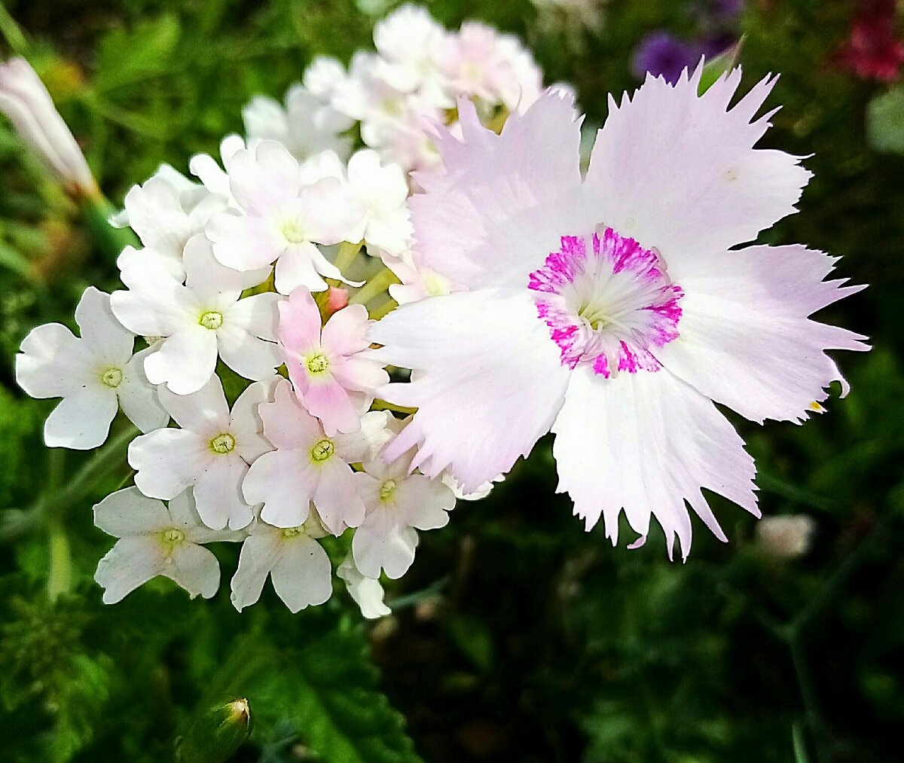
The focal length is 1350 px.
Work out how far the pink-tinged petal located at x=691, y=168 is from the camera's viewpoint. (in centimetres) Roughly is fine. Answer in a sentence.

I'd estimate 10 cm.

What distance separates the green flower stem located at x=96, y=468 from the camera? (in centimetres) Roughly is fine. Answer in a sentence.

I'd say 12 cm.

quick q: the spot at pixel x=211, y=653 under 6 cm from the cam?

no

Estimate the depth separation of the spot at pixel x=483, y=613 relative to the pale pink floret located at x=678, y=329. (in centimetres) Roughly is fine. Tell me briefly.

6 cm behind.

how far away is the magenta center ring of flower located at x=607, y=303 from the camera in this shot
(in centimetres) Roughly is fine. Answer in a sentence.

The magenta center ring of flower located at x=607, y=303 sits about 11 cm away.

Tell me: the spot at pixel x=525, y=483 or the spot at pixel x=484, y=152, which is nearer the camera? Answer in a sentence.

That's the spot at pixel x=484, y=152.

